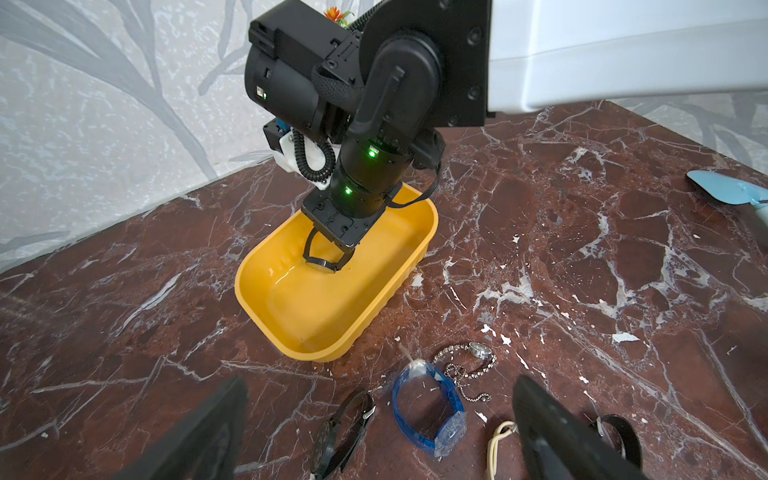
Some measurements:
The fingertips would draw level with the yellow storage box at (316, 317) after a forward move of 201 millimetres.
The distance from the fingertips to the blue watch at (429, 411) is 229 millimetres.
The lateral shift required before the jaws line up with the yellow storage box at (316, 317) is 84 millimetres to the left.
